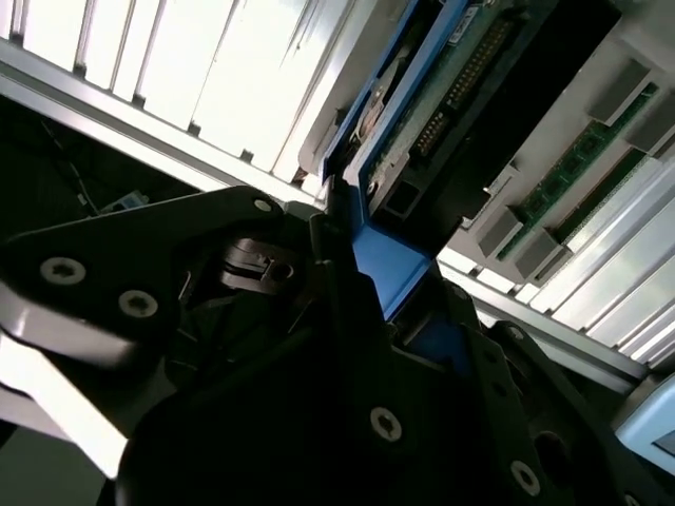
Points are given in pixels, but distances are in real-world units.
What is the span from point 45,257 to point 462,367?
0.274 feet

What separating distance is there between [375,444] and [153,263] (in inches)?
1.97

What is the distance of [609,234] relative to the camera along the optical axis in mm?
317

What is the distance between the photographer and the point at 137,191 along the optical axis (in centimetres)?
119.6

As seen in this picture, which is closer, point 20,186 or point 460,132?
point 460,132

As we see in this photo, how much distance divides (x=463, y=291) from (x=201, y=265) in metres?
0.078

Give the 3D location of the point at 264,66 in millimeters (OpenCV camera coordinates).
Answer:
(-46, -118, 266)

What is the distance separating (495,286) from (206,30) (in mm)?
283

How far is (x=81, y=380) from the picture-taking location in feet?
0.206

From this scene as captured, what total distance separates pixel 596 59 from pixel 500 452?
27.1 centimetres

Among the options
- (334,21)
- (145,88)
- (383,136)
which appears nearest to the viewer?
(383,136)

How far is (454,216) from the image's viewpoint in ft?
0.382

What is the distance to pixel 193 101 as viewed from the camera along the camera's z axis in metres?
0.278

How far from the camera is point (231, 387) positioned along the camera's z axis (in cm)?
6.7

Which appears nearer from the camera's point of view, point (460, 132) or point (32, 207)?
point (460, 132)

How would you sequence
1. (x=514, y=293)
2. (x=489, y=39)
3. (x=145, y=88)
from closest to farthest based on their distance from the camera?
(x=489, y=39)
(x=145, y=88)
(x=514, y=293)

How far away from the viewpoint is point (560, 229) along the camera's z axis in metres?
0.305

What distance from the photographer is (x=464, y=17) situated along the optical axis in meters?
0.126

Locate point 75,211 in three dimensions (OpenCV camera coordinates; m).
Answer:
(-0.774, -0.118, 1.227)

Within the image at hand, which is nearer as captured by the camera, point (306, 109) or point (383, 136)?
point (383, 136)

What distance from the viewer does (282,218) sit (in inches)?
4.46

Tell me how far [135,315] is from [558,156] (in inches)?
11.48

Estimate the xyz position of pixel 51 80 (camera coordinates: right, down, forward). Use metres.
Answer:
(-0.189, -0.113, 0.273)
